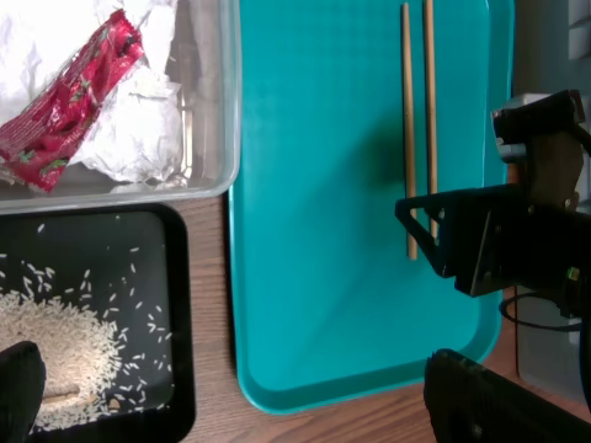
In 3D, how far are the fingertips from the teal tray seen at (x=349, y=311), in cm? 31.6 cm
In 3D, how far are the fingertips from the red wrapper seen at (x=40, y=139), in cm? 20.4 cm
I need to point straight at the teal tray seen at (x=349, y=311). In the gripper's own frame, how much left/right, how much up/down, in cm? right by 10.9 cm; down by 17.6 cm
